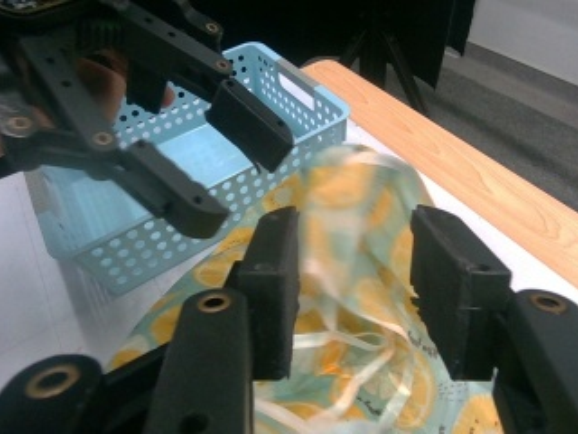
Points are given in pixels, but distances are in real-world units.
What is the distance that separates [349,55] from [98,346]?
1.390 metres

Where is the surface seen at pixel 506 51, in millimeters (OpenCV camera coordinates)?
(901, -686, 1547)

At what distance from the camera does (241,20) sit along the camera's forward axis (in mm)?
1363

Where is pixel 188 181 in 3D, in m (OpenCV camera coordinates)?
(-0.034, -0.012, 0.139)

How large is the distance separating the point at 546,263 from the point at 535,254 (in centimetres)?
1.3

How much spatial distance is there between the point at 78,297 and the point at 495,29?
1.774 m

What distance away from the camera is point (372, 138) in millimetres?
488

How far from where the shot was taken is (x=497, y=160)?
1286 millimetres

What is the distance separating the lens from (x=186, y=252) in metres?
0.392

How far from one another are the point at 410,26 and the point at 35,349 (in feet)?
4.560

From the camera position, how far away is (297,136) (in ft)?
1.643

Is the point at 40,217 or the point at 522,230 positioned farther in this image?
the point at 522,230

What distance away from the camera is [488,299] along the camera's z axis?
70mm

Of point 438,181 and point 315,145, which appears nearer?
point 315,145

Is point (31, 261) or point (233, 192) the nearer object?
point (233, 192)

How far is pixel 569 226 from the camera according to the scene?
382 mm

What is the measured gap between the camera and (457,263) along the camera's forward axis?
0.073 meters
